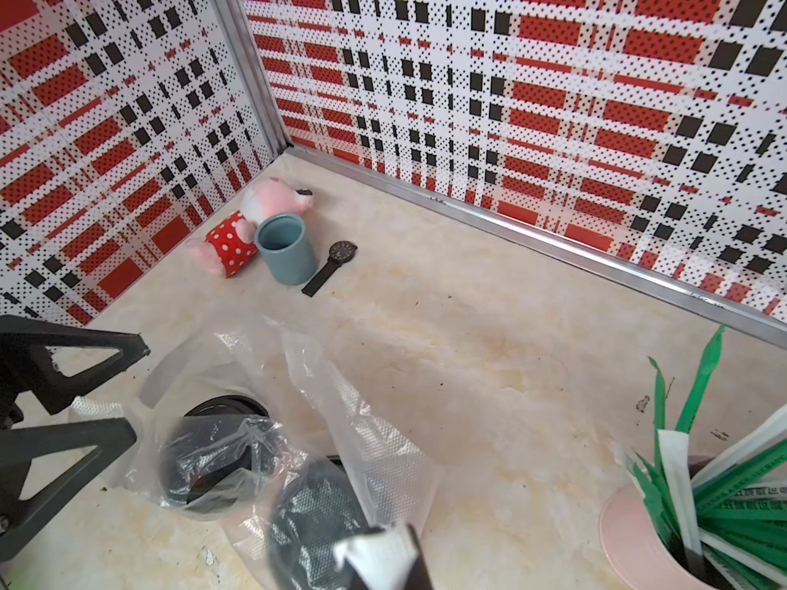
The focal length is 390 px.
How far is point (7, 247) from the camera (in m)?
0.55
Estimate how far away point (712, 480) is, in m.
0.30
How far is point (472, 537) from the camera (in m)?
0.40
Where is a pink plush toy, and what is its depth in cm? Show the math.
Position in the image: (226, 251)
Edges: (200, 266), (290, 188)
Apparent size = √((290 - 200)² + (266 - 188)²) = 119 px
Real size ≈ 17.6 cm
Depth = focal length · real size / apparent size = 390 · 17.6 / 119 = 57.7 cm
